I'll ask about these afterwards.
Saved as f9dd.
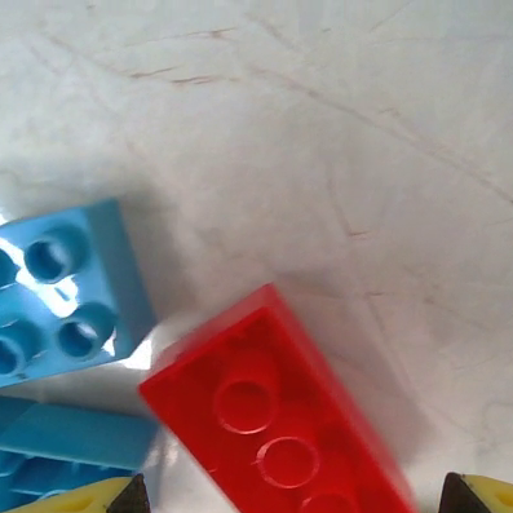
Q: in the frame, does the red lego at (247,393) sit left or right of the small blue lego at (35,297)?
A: Right
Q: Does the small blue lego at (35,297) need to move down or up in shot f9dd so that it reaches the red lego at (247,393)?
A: Down
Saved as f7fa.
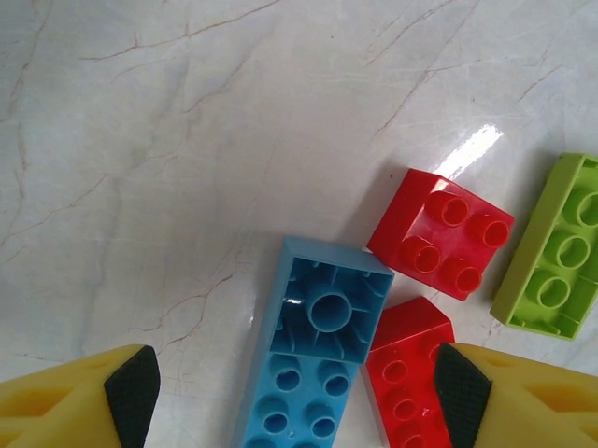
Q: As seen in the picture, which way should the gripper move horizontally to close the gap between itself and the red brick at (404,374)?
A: Right
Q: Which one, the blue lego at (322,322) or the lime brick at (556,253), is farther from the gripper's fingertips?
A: The lime brick
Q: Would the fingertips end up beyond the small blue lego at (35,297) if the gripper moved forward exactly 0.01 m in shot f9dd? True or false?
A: False
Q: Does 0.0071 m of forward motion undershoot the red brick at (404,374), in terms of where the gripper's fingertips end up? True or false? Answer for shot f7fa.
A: True
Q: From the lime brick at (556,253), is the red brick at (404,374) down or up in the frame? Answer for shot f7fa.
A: Down
